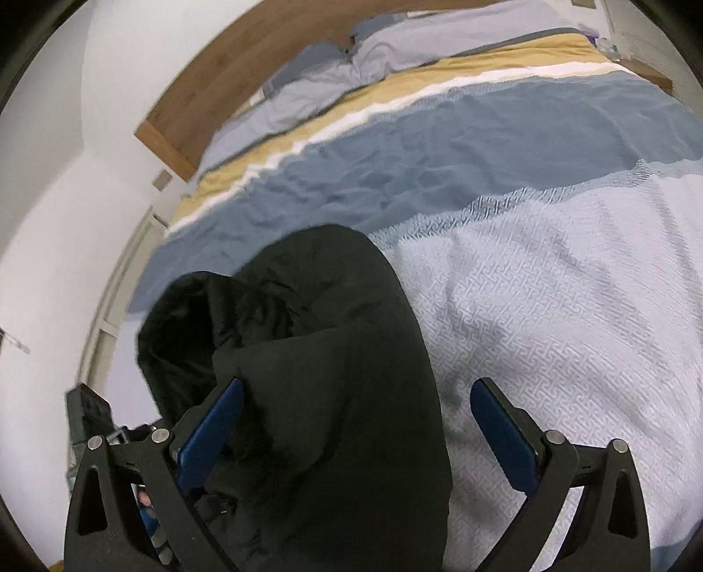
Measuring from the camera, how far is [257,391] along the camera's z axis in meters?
0.113

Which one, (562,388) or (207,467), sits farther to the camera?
(562,388)

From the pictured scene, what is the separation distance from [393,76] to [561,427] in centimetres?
73.5

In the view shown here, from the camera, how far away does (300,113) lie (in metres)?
0.632

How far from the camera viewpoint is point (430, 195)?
0.836 ft

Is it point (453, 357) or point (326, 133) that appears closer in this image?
point (453, 357)

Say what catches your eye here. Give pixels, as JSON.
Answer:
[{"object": "jacket", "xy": [333, 360]}]

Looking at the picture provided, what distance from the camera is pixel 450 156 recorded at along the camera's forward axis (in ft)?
0.887

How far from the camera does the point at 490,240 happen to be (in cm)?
19.9

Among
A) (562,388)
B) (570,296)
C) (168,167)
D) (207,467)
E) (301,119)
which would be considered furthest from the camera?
(168,167)

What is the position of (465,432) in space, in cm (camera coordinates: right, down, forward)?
(6.9, 8.3, 14.6)

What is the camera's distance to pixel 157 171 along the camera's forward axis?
1113 millimetres

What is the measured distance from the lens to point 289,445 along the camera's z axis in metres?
0.107

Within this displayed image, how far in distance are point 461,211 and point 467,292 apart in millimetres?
85

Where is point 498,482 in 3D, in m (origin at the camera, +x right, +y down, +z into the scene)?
(0.086, 0.109, 0.119)

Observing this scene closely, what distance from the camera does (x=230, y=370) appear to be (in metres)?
0.116

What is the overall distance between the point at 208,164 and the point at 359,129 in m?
0.700

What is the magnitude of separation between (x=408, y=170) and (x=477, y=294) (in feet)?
0.613
